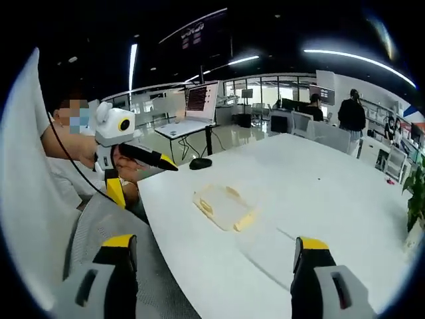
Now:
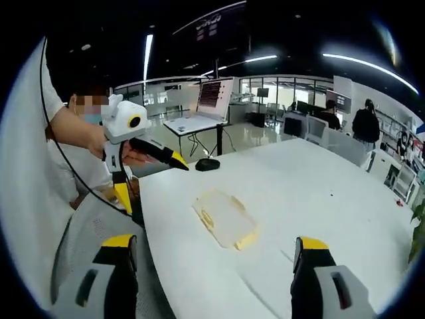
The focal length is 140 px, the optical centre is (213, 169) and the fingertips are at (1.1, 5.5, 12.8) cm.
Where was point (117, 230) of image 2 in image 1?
[125, 227]
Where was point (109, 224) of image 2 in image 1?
[117, 223]
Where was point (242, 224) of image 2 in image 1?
[239, 210]
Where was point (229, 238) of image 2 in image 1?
[228, 222]
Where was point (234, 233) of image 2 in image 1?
[232, 218]
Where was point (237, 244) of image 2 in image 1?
[236, 225]
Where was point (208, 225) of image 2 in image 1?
[208, 213]
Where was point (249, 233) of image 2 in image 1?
[246, 215]
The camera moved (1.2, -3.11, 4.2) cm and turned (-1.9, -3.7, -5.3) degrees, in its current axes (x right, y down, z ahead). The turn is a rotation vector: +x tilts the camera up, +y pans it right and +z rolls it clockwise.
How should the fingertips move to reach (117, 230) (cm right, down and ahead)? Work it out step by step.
In image 1: (125, 227)
Lens distortion: too large to triangulate
Depth by eye ≈ 21.9 cm
Right of the camera ≈ -19.7 cm
Down from the camera ≈ 12.5 cm
From the fingertips = (right, down, depth) − fingertips = (-19.7, 12.5, 21.9) − (1.1, 5.5, 12.8) = (-20.8, 7.0, 9.1) cm
If I closed now, would that point be between the fingertips? no
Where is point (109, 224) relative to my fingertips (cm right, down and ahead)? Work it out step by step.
In image 1: (117, 223)
Lens distortion: too large to triangulate
Depth by eye ≈ 20.4 cm
Right of the camera ≈ -20.4 cm
Down from the camera ≈ 10.9 cm
From the fingertips = (right, down, depth) − fingertips = (-20.4, 10.9, 20.4) − (1.1, 5.5, 12.8) = (-21.5, 5.4, 7.6) cm
If I closed now, would that point be between the fingertips? no
